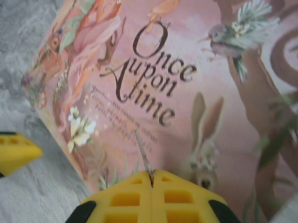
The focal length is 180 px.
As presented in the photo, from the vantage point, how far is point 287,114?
7.7 centimetres

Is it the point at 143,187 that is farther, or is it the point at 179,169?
the point at 179,169

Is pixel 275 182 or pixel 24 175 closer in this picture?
pixel 275 182

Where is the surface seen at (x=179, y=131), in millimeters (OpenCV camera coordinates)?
(16, 11, 100)

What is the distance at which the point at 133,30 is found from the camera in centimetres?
13.2

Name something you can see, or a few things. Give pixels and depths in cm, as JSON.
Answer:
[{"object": "thin silver key", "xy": [143, 156], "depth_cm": 10.8}, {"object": "book cover", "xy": [186, 69], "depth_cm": 10.5}]

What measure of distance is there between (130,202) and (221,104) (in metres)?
0.063

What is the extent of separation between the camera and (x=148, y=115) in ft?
0.367

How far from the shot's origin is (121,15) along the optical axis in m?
0.142

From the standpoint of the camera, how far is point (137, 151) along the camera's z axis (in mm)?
111

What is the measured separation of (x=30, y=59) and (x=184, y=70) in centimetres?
41.0

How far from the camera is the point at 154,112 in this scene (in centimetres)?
11.0

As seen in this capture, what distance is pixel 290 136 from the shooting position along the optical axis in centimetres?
7.5

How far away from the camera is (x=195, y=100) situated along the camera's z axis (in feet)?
0.324

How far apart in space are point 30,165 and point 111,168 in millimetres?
273

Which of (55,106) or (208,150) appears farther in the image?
(55,106)

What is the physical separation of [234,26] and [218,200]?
0.085 m

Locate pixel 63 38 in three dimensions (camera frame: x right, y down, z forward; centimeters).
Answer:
(-8.6, -7.2, 17.9)
